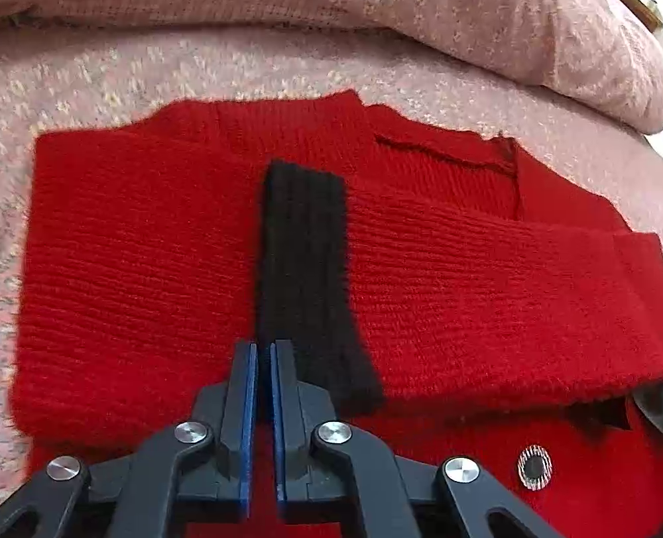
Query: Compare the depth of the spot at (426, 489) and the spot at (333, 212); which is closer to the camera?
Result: The spot at (426, 489) is in front.
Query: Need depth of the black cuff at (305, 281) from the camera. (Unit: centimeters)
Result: 15.6cm or so.
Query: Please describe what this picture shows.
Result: The picture shows a folded red knit garment with a black ribbed band lying on pink patterned fabric, with the dark jaws of a gripper positioned over it.
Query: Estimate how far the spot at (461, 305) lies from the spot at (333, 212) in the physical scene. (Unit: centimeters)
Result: I'd say 7.1cm.
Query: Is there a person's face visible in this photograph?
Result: No, there is no person's face visible in the photograph.
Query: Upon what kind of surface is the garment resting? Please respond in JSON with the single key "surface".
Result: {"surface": "pink patterned fabric"}
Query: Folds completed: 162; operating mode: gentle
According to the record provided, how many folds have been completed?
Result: According to the record, 162 folds have been completed.
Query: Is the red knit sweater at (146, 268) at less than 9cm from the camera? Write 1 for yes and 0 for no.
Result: 0
